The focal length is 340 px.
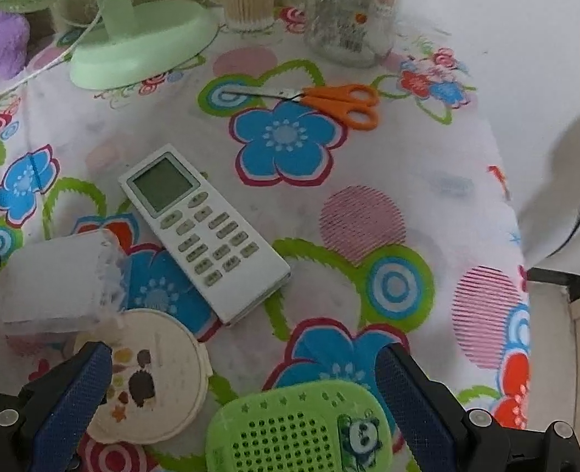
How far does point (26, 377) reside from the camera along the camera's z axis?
0.489 ft

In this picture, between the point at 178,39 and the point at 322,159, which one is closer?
the point at 322,159

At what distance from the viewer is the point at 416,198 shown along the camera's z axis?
213mm

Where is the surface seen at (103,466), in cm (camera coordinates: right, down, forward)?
(-9.6, 12.5, 13.1)

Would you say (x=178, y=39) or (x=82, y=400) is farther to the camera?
(x=178, y=39)

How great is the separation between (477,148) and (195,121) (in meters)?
0.226

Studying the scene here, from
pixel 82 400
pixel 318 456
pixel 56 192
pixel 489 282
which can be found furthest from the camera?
pixel 56 192

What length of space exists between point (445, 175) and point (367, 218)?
7.5 cm

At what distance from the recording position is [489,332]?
0.566ft

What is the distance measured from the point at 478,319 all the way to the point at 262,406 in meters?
0.134

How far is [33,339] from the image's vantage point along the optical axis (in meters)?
0.160

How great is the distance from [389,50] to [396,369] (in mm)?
283

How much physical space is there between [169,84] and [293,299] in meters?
0.219

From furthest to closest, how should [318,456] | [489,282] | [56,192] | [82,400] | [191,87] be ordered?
1. [191,87]
2. [56,192]
3. [489,282]
4. [318,456]
5. [82,400]

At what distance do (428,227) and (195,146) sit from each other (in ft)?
0.554

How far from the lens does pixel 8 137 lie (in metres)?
0.248

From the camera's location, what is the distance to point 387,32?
0.795ft

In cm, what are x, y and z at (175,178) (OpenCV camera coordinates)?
(-6.9, -3.6, 19.5)

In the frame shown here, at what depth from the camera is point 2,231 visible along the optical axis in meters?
0.196

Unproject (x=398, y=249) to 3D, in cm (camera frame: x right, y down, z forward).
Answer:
(6.5, 0.8, 19.6)

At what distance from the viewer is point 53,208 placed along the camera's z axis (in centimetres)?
20.6

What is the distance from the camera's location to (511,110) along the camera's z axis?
1.393ft

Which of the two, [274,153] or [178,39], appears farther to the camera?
[178,39]
